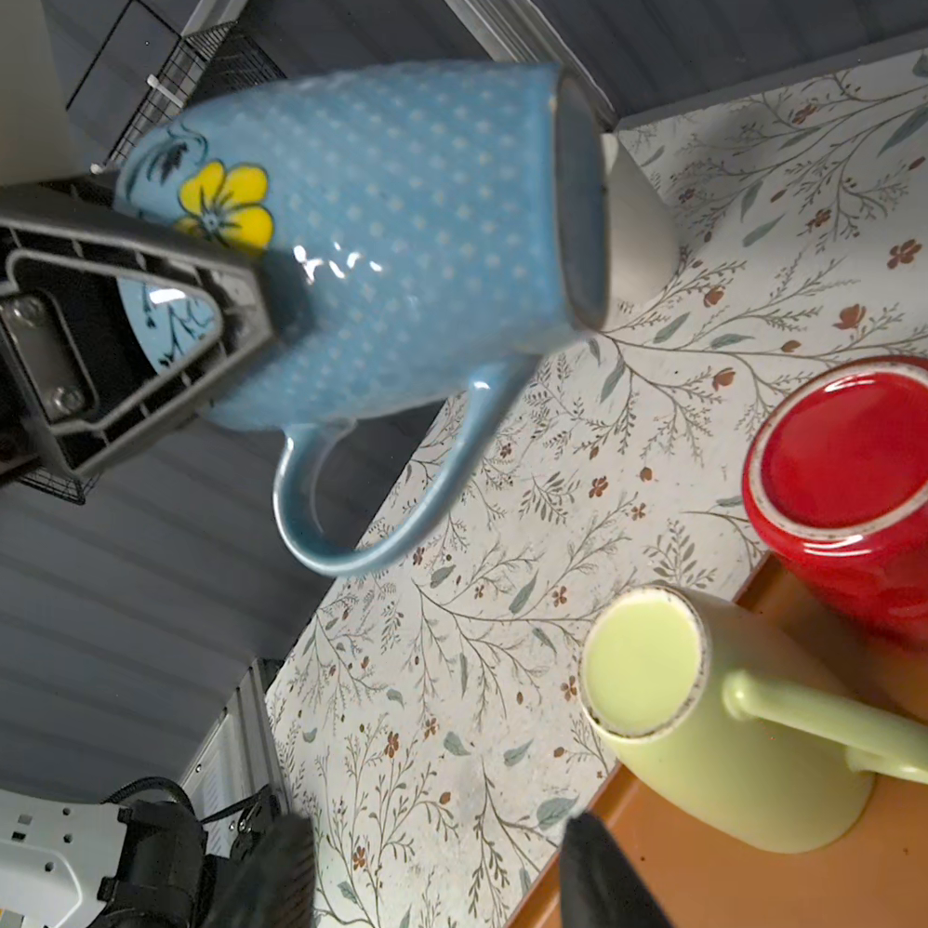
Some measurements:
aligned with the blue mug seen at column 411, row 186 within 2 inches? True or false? false
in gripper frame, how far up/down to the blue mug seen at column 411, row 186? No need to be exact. It's 0.08 metres up.
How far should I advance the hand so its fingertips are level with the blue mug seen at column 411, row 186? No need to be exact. Looks like 0.07 metres.
